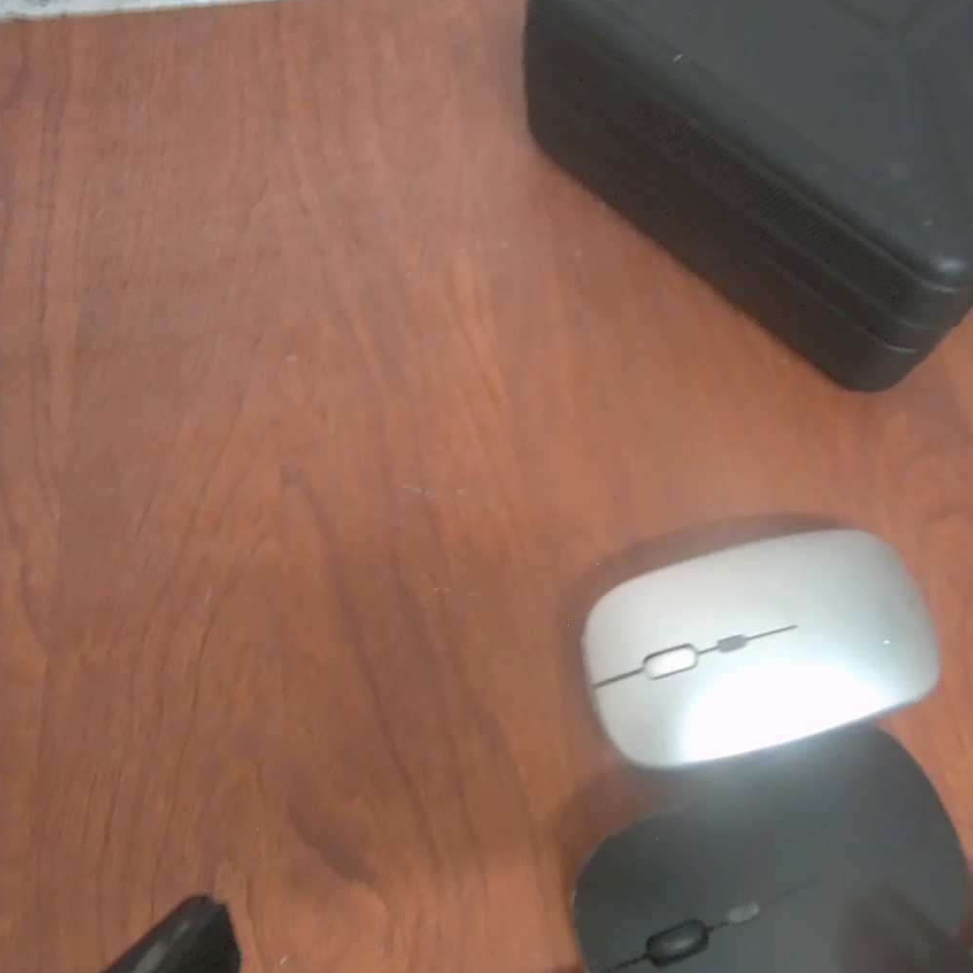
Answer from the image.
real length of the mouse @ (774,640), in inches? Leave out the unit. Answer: 4.2
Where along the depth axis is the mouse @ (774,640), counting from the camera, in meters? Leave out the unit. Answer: 0.189
